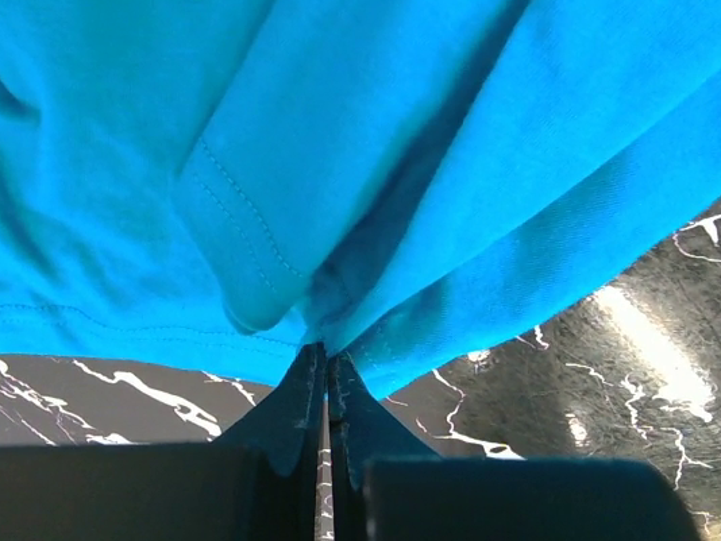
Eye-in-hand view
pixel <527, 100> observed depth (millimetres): 104
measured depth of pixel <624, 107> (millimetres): 104
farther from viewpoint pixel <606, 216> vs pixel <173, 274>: pixel <173, 274>
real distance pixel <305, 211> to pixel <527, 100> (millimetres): 51
